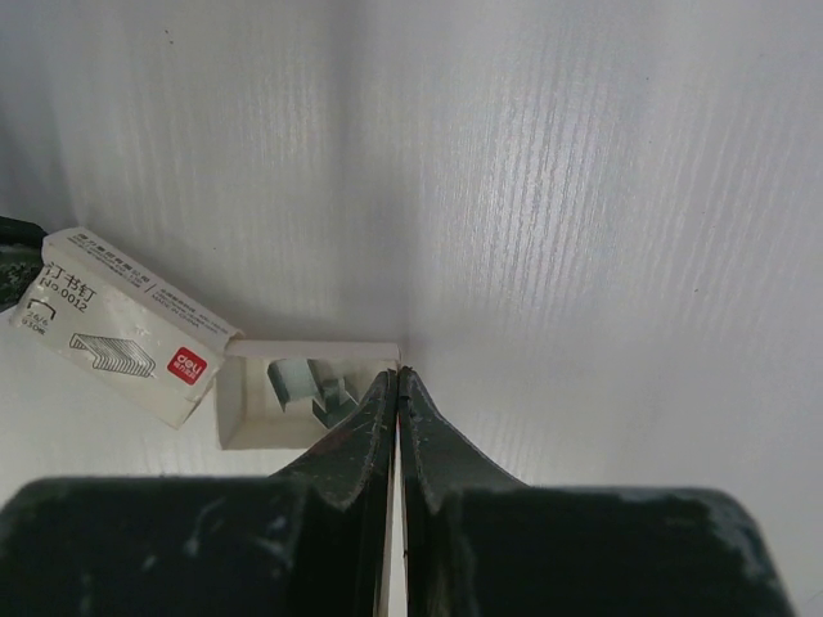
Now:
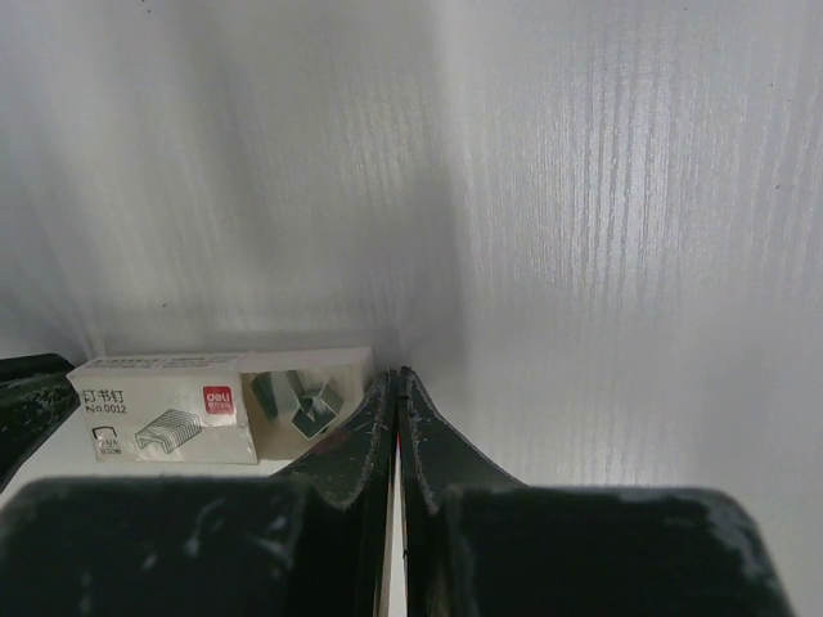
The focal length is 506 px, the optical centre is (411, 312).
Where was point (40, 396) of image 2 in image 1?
moved
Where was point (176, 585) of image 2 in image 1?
on the gripper
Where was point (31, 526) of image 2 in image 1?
on the gripper
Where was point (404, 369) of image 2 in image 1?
on the gripper
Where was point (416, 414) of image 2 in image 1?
on the gripper
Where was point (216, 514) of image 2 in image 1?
on the gripper
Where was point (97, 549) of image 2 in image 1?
on the gripper
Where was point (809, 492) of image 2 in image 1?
hidden
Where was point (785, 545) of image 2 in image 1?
hidden
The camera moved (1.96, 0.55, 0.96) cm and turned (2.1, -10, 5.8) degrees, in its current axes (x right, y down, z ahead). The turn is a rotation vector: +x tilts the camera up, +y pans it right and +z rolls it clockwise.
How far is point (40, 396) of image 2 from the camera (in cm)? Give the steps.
Same point in image 1: it moved, so can't triangulate
Estimated depth ≈ 14.4 cm
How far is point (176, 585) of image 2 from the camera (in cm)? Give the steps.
Same point in image 1: it moves with the camera, so can't triangulate
Estimated depth ≈ 2.9 cm
